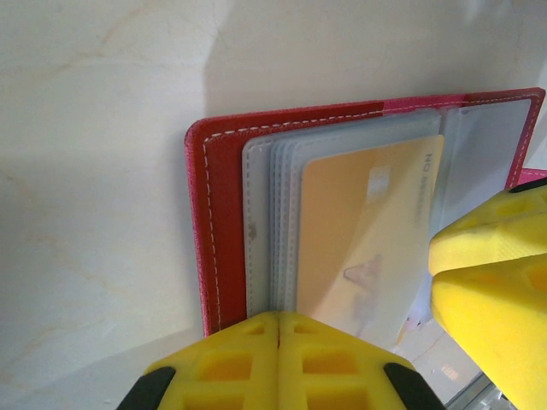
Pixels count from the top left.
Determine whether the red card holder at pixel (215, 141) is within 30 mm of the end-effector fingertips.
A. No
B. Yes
A.

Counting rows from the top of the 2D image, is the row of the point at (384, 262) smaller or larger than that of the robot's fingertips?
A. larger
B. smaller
B.

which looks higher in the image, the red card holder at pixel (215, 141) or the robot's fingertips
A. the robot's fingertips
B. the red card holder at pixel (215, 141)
B.

